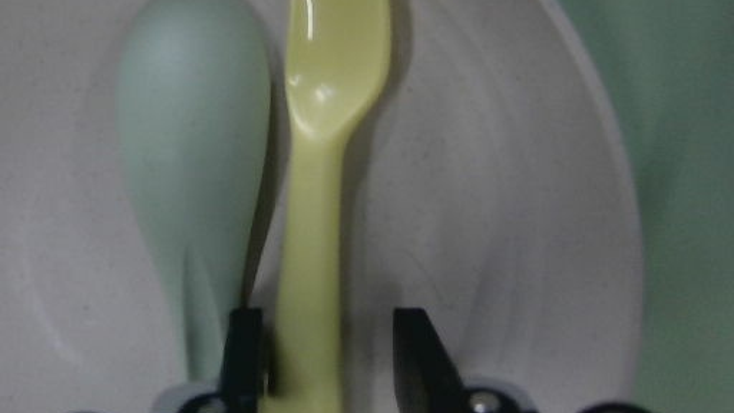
**Question:** Does aligning the hand with the pale grey-green spoon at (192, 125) involve moving right? Return a boolean.
**Answer:** False

**Question:** To point my fingers straight at the yellow fork, up or down in my image?
**Answer:** Up

**Question:** Find the gripper-frame vertical offset from the pointing axis to the pale grey-green spoon. I need it in metres.
**Answer:** 0.056 m up

**Question:** Work out how far the yellow fork is from the camera's viewpoint. I need it in metres.
**Answer:** 0.148 m

**Question:** Find the distance between the pale grey-green spoon and the camera. I need it in metres.
**Answer:** 0.146 m

